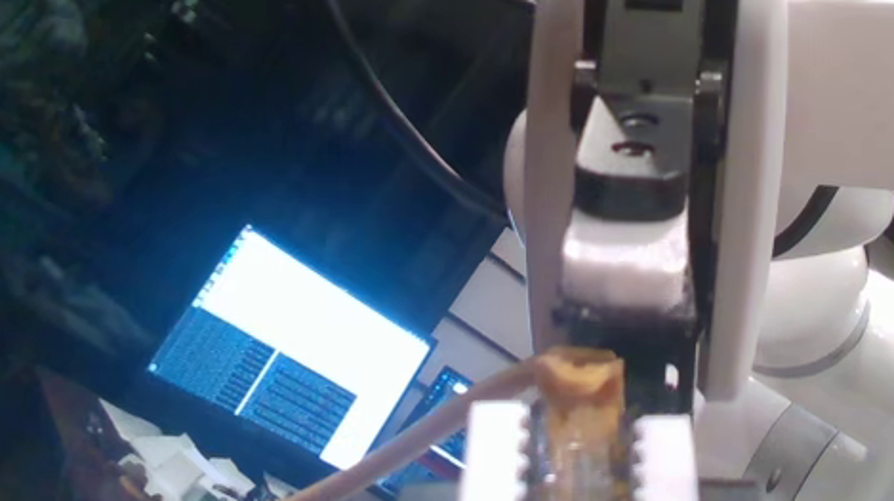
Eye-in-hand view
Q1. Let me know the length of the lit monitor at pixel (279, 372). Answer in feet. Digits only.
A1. 1.4

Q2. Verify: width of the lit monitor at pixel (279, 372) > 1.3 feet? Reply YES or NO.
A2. NO

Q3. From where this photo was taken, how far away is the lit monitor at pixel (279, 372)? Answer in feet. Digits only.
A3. 7.1

